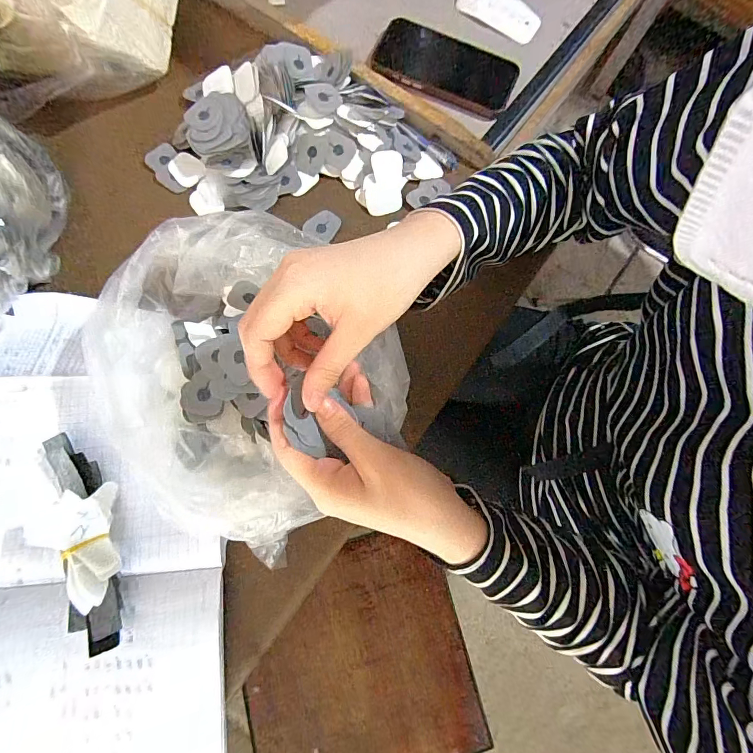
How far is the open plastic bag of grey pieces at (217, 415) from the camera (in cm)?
34.1
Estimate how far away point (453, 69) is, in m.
0.464
